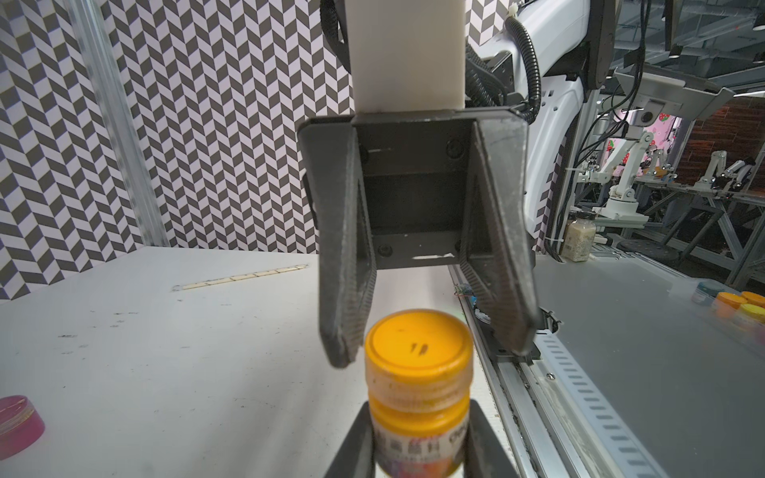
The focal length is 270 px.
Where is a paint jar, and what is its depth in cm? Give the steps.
Position in the image: (418, 347)
Edge pixels: (368, 393), (469, 393)
Size in the image = 469 − 368 = 101 px
Real size ≈ 2.7 cm
Distance from the camera = focal length × real size ÷ size in the image = 270 × 2.7 ÷ 101 = 7.2 cm
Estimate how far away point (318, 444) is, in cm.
24.1
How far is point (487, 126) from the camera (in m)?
0.094
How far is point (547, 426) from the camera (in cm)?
27.6
